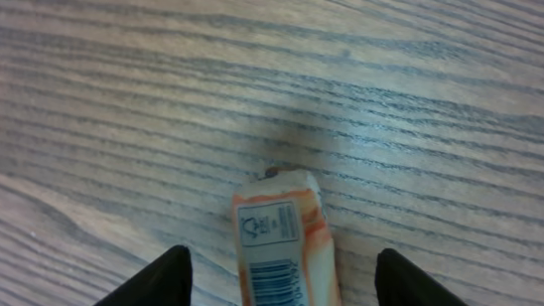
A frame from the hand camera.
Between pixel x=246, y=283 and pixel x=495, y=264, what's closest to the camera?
Of pixel x=246, y=283 and pixel x=495, y=264, nearest the camera position is pixel x=246, y=283.
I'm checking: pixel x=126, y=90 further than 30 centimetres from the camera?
Nope.
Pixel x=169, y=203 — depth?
Measured from the camera, pixel x=169, y=203 is 14.3 centimetres away.
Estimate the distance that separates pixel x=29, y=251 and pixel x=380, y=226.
Pixel x=29, y=251 and pixel x=380, y=226 sit about 15.4 centimetres from each other.
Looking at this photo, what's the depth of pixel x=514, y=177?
Relative to the camera, pixel x=514, y=177 sits at a depth of 13.0 centimetres.
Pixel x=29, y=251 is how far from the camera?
From the lens, pixel x=29, y=251 is about 14.8 centimetres away.
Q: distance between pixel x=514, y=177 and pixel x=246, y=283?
The actual distance between pixel x=514, y=177 and pixel x=246, y=283 is close to 12.0 centimetres.
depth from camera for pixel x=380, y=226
The camera depth at pixel x=380, y=226 is 13.4 centimetres.
